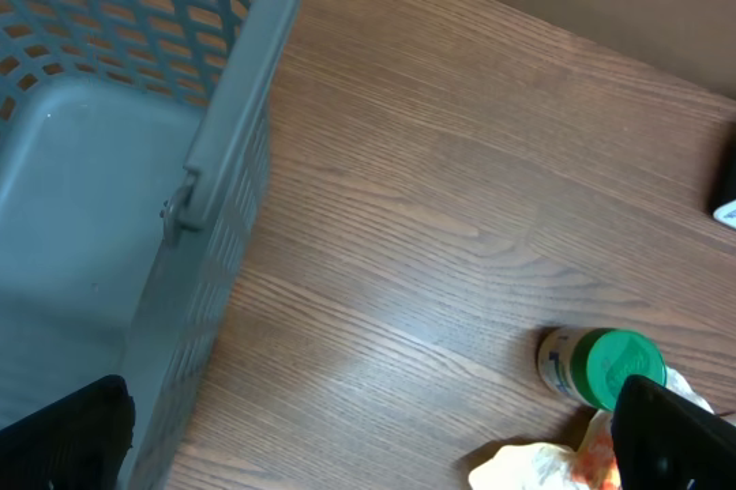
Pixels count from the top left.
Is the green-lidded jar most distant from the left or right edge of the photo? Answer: Left
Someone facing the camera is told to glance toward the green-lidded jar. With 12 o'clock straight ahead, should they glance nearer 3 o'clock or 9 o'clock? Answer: 9 o'clock
